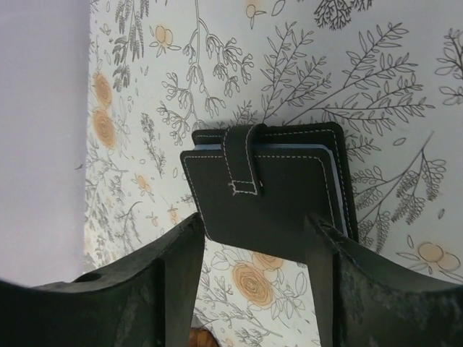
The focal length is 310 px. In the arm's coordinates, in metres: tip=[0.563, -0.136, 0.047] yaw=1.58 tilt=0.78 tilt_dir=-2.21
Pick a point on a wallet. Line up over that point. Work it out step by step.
Wallet: pixel (267, 173)
Going straight down, the gripper lands at: (280, 197)
Gap right in the image ≈ -0.008 m
Gap up in the image ≈ 0.013 m
Image right, in the arm's axes = (cos(yaw), sin(yaw)) = (cos(1.58), sin(1.58)) = (-0.009, 1.000)
Image up, in the arm's axes = (-sin(yaw), cos(yaw)) = (-1.000, -0.009)
Move = gap right × image right + gap up × image up = -0.008 × (-0.009, 1.000) + 0.013 × (-1.000, -0.009) = (-0.013, -0.008) m
Target = tip + move = (0.563, -0.136) + (-0.013, -0.008) = (0.550, -0.144) m
Distance to move = √((-0.013)² + (-0.008)²) = 0.015 m
Already lined up (within 0.02 m)? 0.015 < 0.02, so yes
